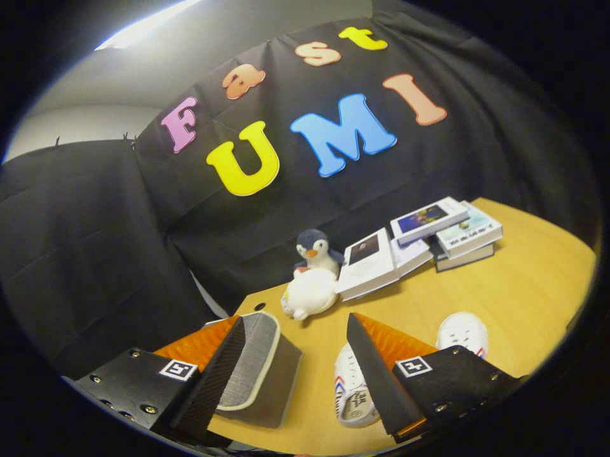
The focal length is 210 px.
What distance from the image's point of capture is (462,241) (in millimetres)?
398

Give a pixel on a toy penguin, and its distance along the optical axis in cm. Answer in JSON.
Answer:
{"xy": [312, 243], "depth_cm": 63.8}

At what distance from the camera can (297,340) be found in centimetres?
47.2

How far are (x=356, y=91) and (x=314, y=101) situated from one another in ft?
0.64

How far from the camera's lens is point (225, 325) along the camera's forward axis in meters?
0.12

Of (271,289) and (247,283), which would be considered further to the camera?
(247,283)

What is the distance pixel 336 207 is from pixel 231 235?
520mm

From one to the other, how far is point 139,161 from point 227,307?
3.961 ft

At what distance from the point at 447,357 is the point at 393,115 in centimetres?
90.9

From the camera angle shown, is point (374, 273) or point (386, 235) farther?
point (386, 235)

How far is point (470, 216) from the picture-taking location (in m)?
0.47

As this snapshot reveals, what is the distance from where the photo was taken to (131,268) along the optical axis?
701 millimetres

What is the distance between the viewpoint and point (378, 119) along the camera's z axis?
27.60 inches

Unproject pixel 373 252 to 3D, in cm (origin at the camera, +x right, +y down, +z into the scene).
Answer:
(20.4, 7.9, 58.9)

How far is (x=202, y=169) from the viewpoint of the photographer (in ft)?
3.00

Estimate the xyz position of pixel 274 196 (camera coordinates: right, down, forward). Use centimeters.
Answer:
(-13.3, -16.1, 89.1)

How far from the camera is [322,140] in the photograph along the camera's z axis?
0.78 m

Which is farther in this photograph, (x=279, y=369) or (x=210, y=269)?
(x=210, y=269)

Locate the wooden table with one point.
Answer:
(518,292)
